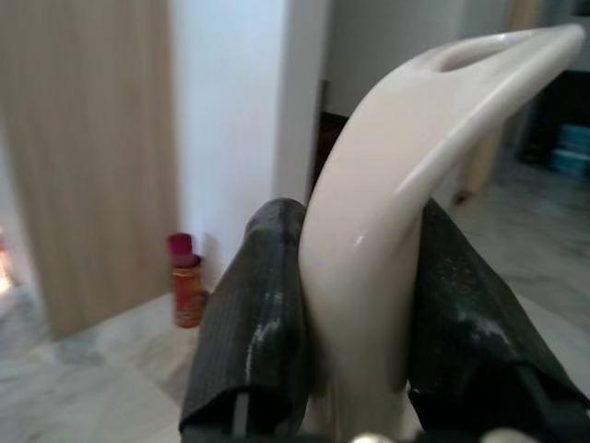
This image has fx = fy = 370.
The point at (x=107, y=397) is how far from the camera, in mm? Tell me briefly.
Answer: The range from the camera to the point at (x=107, y=397) is 913 millimetres.
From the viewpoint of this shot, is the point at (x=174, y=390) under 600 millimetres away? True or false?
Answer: false
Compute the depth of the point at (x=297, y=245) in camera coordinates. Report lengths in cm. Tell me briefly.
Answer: The camera is separated from the point at (x=297, y=245) by 6.6 centimetres.
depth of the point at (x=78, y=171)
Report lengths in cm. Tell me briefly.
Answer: Looking through the camera, the point at (x=78, y=171) is about 95.0 centimetres away.
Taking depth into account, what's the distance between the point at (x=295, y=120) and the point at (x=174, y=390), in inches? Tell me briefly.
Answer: The point at (x=295, y=120) and the point at (x=174, y=390) are 29.3 inches apart.
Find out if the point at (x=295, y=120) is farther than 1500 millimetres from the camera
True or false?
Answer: false
